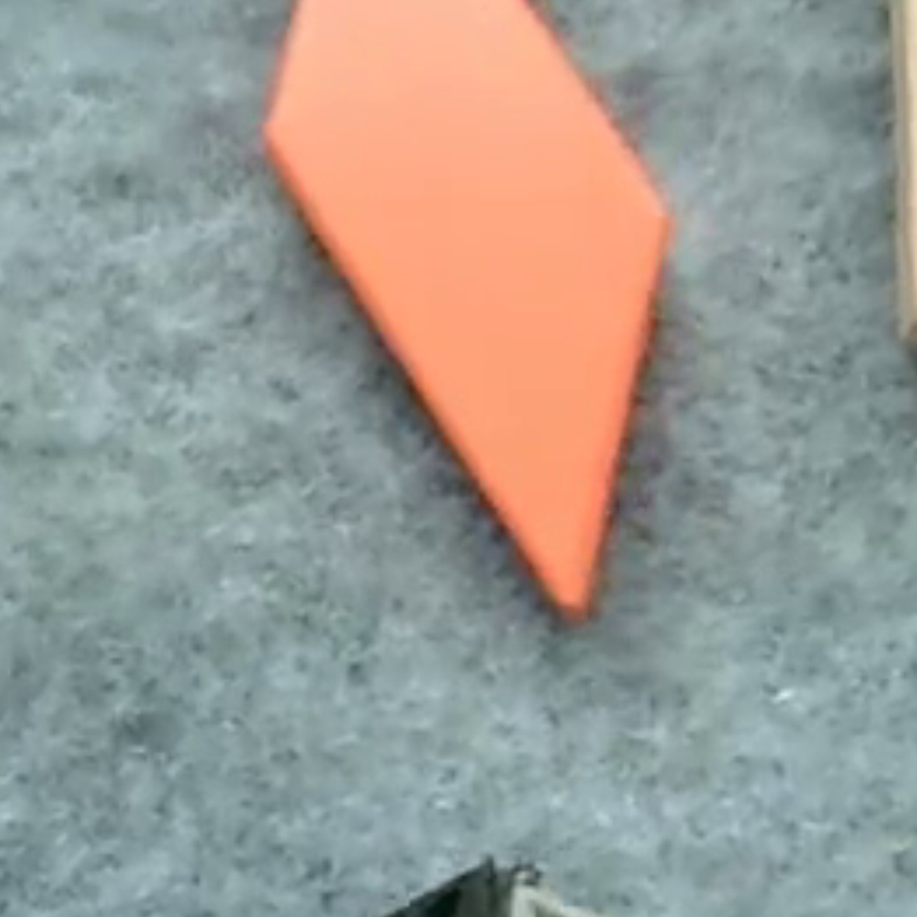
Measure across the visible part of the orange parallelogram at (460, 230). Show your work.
Real span ≈ 2.5 cm
Endpoints: (361, 294), (615, 132)
Span in pixels = √((615 - 361)² + (294 - 132)²) = 301 px
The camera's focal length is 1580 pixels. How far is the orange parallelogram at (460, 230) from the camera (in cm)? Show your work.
Depth = focal length · real span / span in pixels = 1580 · 2.5 / 301 = 13.1 cm
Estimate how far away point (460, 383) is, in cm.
13.0
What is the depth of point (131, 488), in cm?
13.9
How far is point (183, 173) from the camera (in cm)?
14.2
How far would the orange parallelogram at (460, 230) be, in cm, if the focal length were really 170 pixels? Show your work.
Depth = focal length · real span / span in pixels = 170 · 2.5 / 301 = 1.4 cm
